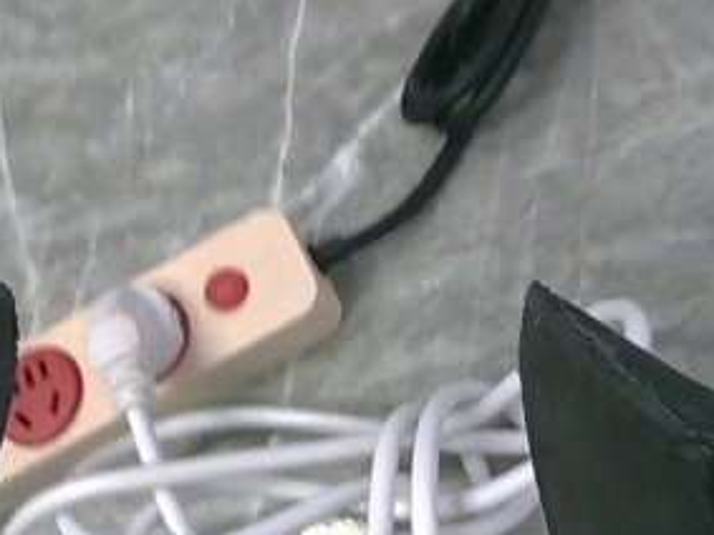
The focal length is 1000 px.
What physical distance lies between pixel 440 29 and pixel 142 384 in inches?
6.98

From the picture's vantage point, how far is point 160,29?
0.438 meters

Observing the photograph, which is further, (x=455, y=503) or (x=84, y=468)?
(x=84, y=468)

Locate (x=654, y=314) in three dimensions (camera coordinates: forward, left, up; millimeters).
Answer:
(341, -99, -15)

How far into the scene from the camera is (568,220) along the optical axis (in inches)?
14.17

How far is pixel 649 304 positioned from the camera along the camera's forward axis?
13.52 inches

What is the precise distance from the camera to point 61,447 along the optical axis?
1.157ft

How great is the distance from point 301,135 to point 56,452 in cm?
15.4

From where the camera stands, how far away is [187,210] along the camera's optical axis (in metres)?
0.403

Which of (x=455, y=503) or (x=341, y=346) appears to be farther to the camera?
(x=341, y=346)

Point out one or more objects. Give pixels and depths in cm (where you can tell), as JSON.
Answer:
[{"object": "white cable", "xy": [306, 516]}, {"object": "white plug", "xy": [134, 331], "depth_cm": 32.4}]

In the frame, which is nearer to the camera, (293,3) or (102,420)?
(102,420)

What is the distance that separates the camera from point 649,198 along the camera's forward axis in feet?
1.164

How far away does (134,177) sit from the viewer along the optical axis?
0.415m

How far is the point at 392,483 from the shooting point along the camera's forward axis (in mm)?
288

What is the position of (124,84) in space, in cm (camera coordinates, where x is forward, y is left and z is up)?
(43.3, 10.4, 8.2)

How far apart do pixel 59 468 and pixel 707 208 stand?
0.249 m

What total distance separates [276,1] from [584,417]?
34.1 centimetres
